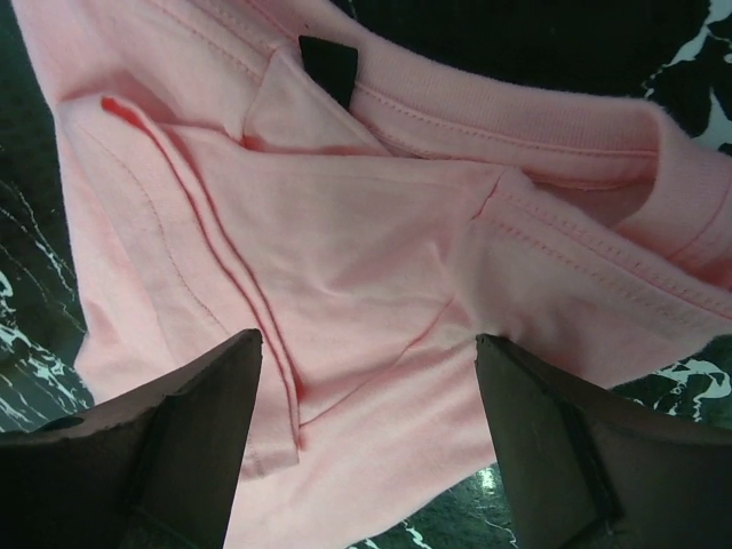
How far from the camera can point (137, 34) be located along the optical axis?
12.9 cm

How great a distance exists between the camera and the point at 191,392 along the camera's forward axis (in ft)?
0.303

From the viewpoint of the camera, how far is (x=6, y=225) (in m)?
0.213

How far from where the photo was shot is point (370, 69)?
0.376 ft

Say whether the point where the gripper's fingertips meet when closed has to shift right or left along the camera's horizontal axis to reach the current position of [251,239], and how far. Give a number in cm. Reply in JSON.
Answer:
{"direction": "left", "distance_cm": 3.8}

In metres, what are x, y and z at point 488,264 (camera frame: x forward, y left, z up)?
(0.123, -0.032, 0.004)

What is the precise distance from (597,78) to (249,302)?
12.8cm

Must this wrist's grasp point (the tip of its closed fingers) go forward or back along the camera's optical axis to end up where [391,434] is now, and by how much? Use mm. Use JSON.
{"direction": "forward", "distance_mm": 26}

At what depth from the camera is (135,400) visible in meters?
0.087

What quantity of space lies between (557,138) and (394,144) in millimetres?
41

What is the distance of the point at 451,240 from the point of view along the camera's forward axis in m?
0.126

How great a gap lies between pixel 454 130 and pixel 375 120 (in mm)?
21

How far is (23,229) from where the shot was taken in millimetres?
210

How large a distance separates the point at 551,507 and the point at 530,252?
0.195 feet

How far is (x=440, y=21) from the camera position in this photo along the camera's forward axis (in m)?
0.106

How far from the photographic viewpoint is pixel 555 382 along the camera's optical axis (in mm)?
95

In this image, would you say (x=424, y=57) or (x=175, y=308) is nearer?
(x=424, y=57)

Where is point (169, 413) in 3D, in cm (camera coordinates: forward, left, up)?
(8.2, 3.7, -2.5)

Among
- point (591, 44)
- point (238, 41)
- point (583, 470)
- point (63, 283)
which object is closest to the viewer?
point (583, 470)

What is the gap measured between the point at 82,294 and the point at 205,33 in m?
0.131

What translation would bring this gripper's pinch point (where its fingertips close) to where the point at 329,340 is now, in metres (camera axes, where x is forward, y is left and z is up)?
(0.012, 0.013, -0.003)

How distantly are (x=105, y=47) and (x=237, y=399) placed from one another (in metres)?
0.114

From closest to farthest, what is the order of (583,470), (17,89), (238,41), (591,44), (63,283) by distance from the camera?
(583,470) < (591,44) < (238,41) < (17,89) < (63,283)

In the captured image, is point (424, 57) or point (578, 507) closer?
point (578, 507)

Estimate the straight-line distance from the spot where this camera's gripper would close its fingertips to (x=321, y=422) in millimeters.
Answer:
57

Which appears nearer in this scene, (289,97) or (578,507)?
(578,507)

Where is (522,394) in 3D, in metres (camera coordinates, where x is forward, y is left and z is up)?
(0.104, -0.035, -0.027)
